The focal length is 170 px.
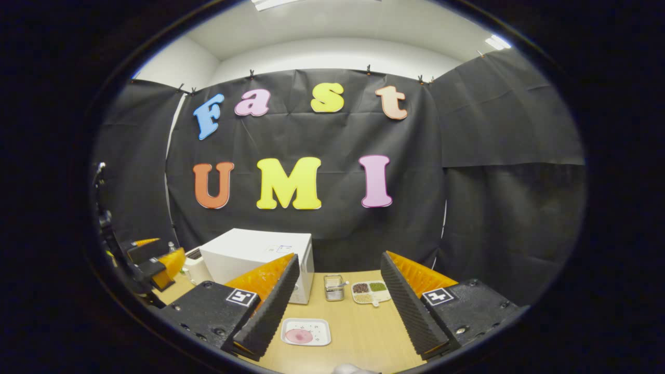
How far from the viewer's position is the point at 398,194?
894 millimetres

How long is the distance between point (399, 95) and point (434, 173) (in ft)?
1.996

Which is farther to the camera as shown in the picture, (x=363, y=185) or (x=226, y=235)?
(x=363, y=185)

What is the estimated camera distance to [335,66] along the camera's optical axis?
83.2cm

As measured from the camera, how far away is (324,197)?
2.921ft

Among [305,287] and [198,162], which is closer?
[305,287]

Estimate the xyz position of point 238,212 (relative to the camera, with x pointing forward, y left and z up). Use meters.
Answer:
(0.826, 0.540, -0.139)

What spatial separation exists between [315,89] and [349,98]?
221mm

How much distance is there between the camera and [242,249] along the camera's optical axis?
0.530 m

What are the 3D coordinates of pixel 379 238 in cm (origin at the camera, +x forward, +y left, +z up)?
(90.3, -26.3, -30.8)

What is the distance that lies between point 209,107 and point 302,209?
100.9 cm

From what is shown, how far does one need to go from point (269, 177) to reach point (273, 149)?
179 millimetres

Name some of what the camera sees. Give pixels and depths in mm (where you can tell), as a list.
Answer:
- white plate (306,332)
- microwave (254,254): 500 mm
- white toaster (195,262)
- metal mesh holder (333,287)

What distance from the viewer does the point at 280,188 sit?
34.67 inches

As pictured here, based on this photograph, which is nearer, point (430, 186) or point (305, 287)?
point (305, 287)

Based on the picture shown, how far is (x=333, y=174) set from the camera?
0.889 m

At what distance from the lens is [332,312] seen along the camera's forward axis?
17.99 inches

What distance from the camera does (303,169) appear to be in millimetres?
884
